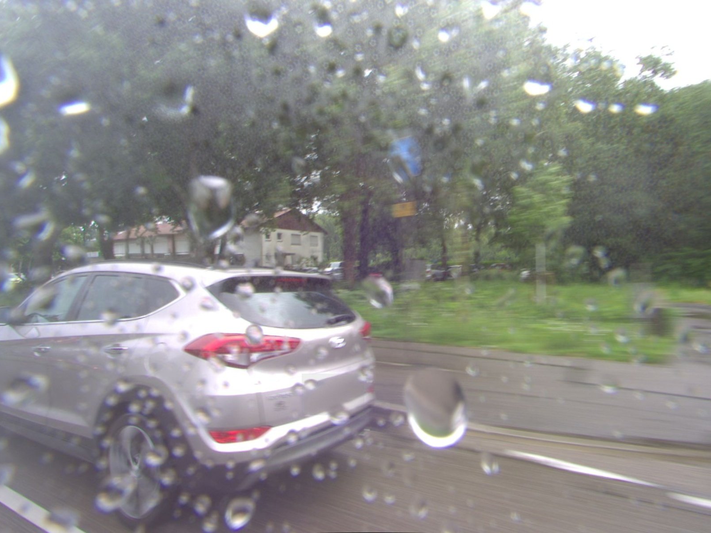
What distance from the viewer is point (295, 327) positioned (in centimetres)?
247

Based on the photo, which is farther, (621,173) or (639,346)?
(621,173)

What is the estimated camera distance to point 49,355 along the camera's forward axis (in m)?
3.30

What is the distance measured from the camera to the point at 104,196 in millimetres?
15550

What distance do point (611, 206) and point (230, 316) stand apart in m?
25.6

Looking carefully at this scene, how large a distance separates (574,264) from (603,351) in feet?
61.5

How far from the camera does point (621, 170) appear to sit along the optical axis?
22.7 metres

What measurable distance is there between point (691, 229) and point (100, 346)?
25.1 m

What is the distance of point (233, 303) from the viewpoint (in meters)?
2.59

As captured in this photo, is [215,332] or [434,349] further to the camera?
[434,349]

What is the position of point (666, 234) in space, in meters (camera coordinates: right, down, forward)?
(16.26, -1.60, 22.31)

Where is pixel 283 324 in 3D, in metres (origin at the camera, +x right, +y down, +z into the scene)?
(-0.39, 0.30, 2.40)

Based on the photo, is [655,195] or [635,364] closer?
[635,364]

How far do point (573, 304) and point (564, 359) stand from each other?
8413 mm

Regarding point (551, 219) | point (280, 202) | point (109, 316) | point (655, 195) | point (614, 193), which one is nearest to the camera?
point (109, 316)

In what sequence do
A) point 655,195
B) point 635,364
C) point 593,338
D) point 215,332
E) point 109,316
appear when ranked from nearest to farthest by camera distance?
point 215,332
point 109,316
point 635,364
point 593,338
point 655,195

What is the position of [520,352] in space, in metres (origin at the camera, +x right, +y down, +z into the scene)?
(2.89, 1.46, 7.54)

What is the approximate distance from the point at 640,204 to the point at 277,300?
24377 mm

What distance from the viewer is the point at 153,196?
1527cm

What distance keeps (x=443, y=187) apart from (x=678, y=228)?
13.2 m

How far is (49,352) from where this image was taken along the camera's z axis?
3.33 meters

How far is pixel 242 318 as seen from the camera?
2.50 meters

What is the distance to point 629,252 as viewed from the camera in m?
22.6
